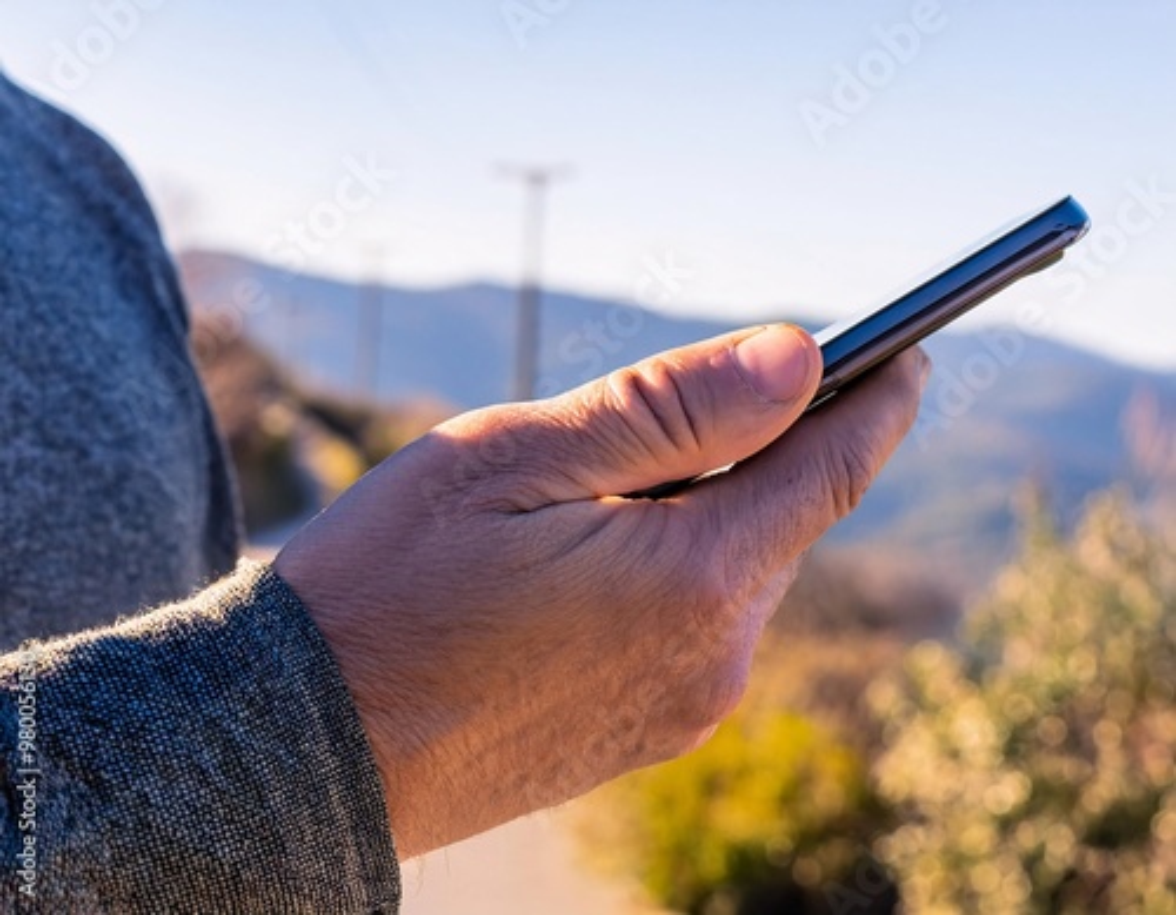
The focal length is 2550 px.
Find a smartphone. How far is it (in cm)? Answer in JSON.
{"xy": [937, 302], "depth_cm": 56.3}
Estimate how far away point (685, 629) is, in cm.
52.2
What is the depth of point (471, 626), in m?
0.492
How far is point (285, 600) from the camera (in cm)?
47.8
